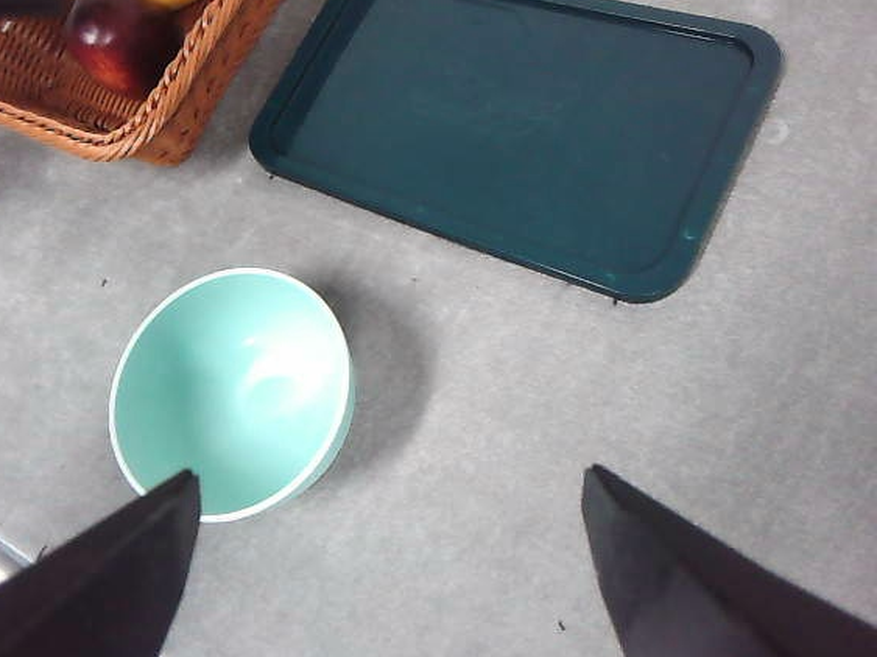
Which way is the dark teal tray near (519, 114) from the gripper, left or right?
Answer:
right
What forward advance puts the fingertips level with the dark teal tray near (519, 114)? [cm]
Answer:
about 30.0 centimeters
Give the up/down error between the gripper's forward axis and the dark teal tray near (519, 114), measured in the wrist camera view. [cm]
Answer:
up 3.8 centimeters
